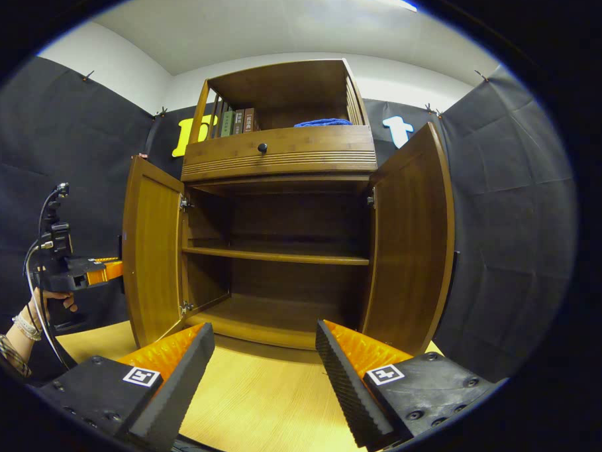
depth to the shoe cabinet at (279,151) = 53 cm
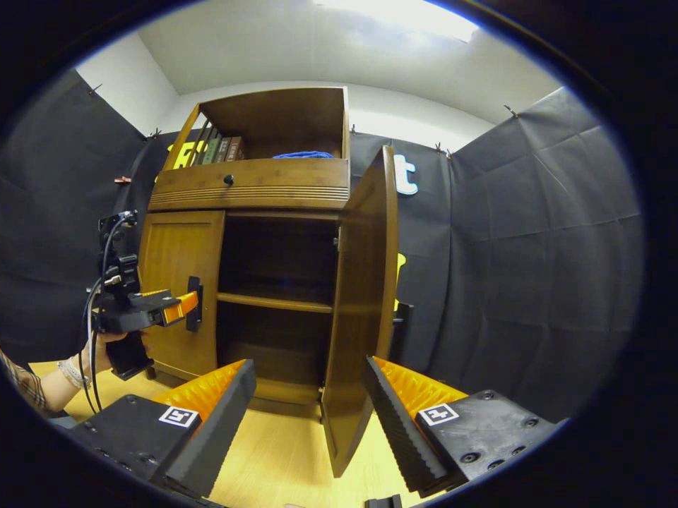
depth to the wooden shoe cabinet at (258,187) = 49 cm
